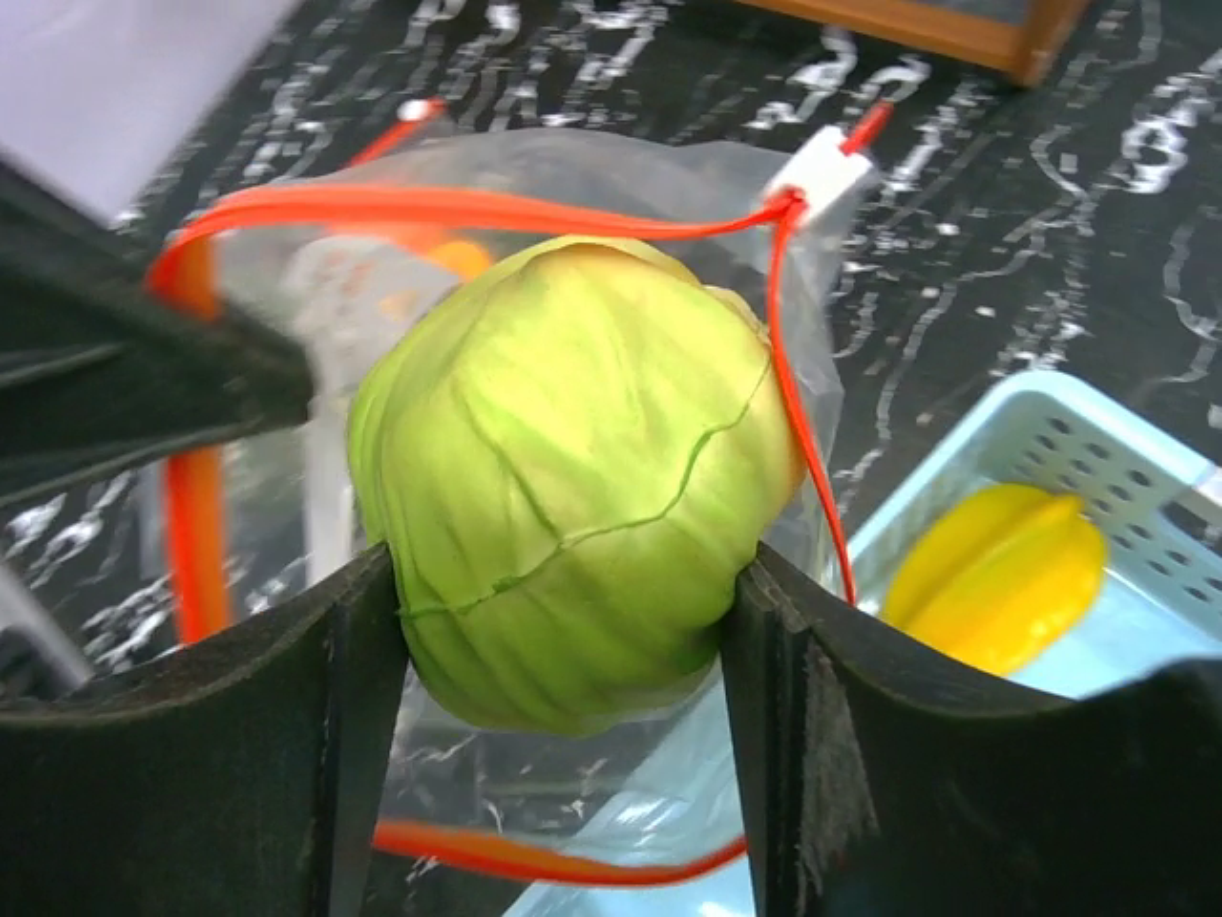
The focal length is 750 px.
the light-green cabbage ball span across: 0.069 metres
